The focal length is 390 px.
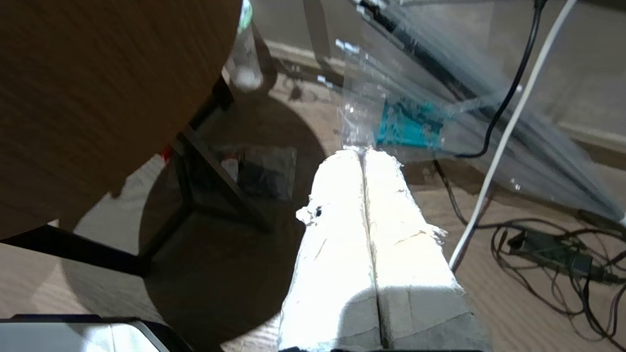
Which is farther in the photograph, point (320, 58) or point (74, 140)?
point (320, 58)

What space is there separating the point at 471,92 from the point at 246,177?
16.46 inches

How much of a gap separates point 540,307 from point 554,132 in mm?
293

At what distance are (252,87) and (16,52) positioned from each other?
67.6 cm

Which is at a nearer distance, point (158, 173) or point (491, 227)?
point (491, 227)

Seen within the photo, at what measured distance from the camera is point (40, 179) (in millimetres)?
227

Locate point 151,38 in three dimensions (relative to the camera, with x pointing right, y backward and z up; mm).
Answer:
(-89, -219, 75)

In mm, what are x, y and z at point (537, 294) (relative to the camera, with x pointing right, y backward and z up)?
(377, -640, -200)

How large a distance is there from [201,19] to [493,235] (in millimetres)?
608

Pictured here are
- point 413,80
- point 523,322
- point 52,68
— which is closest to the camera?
point 52,68

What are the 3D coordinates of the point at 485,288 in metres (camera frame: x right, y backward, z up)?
(0.292, -0.650, -0.190)

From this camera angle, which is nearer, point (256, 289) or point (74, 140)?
point (74, 140)

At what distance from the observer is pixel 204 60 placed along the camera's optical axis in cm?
26.7

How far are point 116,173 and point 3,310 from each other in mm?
652

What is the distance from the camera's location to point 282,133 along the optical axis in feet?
2.558

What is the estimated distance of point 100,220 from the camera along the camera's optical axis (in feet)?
2.456

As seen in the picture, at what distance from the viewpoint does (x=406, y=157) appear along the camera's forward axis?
2.024 ft

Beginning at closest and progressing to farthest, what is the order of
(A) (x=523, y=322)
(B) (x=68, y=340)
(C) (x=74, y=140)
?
1. (C) (x=74, y=140)
2. (B) (x=68, y=340)
3. (A) (x=523, y=322)

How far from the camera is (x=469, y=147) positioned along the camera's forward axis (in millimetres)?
581

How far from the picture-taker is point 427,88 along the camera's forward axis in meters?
0.547

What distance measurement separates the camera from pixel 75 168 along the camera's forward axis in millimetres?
236

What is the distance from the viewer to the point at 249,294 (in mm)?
673

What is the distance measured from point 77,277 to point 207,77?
608 millimetres
